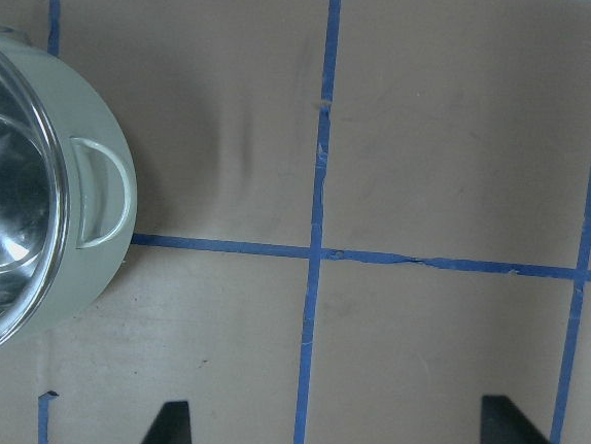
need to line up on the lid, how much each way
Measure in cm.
Aligning the claw with the lid in the tool frame takes 24.1 centimetres left and 9.8 centimetres up.
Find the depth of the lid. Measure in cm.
Along the camera's viewing axis, the lid is 38.2 centimetres out.
